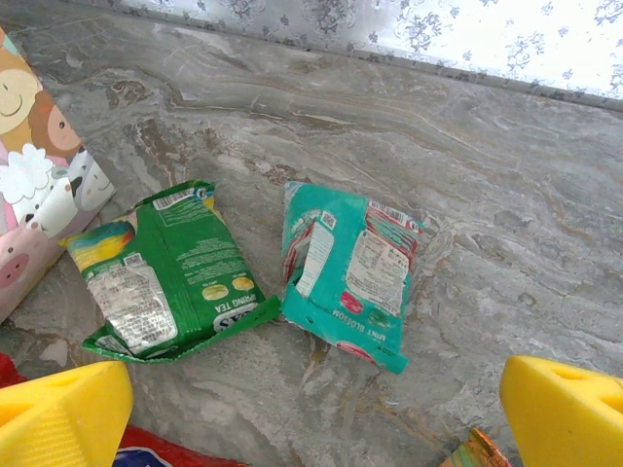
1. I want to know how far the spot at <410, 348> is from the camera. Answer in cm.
29
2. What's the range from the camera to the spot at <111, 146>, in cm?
39
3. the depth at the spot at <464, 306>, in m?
0.31
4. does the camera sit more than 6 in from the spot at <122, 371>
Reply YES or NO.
NO
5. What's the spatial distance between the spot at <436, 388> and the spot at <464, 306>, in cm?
7
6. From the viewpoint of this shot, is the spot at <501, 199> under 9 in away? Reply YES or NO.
NO
